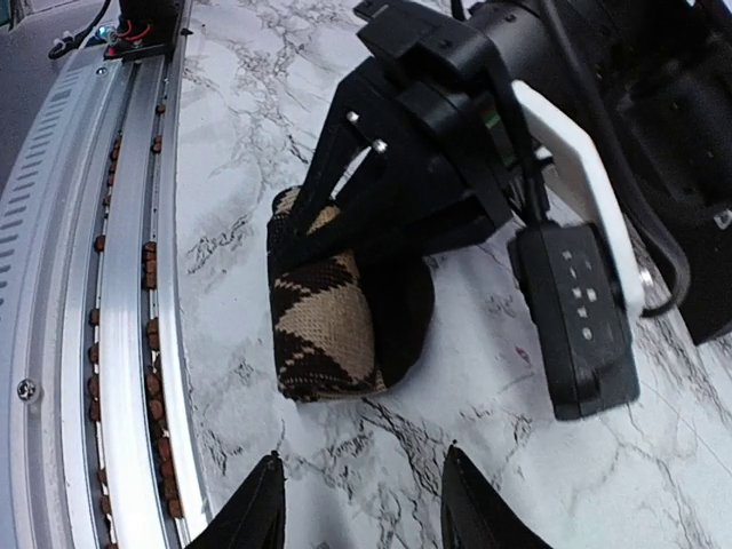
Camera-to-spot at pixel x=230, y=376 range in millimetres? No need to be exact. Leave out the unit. 147
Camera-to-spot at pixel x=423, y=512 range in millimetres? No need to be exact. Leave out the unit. 127
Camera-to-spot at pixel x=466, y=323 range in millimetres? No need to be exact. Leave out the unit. 176
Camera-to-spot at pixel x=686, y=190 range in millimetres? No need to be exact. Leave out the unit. 121
